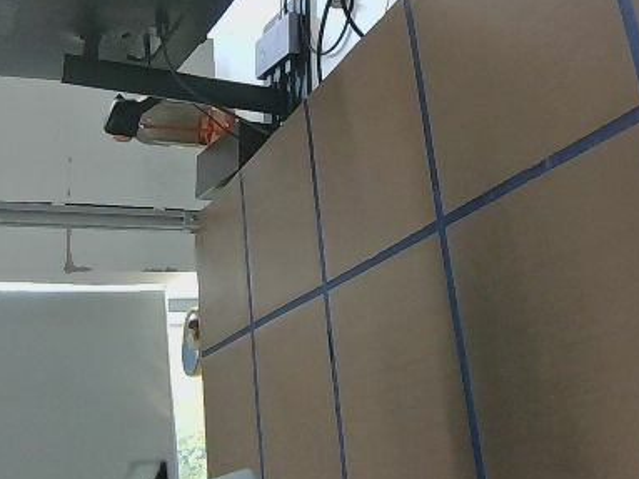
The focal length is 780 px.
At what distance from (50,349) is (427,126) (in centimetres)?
182.6

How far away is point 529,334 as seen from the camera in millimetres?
575

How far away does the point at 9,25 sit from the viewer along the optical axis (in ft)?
3.387

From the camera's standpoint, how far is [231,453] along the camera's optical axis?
45.14 inches

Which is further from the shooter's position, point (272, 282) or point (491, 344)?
point (272, 282)

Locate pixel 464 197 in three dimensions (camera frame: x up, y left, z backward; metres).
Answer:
(0.035, -0.123, -0.651)

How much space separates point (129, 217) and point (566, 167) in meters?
0.929

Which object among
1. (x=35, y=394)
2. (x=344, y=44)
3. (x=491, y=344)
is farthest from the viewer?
(x=35, y=394)

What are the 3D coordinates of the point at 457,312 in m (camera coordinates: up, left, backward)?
(-0.062, -0.117, -0.656)

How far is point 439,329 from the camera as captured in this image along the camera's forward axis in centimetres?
68.0

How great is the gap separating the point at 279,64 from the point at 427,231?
554mm

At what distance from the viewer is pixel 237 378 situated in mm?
1135

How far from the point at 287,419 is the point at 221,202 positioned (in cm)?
39.7

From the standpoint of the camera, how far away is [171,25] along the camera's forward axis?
3.515ft

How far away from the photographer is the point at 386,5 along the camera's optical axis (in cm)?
87.4

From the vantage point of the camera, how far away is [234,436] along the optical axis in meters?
1.134

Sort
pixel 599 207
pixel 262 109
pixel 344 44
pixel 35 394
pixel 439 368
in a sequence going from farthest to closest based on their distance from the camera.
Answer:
pixel 35 394 → pixel 262 109 → pixel 344 44 → pixel 439 368 → pixel 599 207

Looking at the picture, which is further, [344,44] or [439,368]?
[344,44]

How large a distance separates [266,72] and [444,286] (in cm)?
64.7

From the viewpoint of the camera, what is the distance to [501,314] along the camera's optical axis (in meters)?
0.605

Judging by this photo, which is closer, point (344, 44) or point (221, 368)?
point (344, 44)

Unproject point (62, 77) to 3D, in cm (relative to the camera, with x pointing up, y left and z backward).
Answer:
(22.4, 35.4, -107.2)

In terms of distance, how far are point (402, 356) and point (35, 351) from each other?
1.759 meters
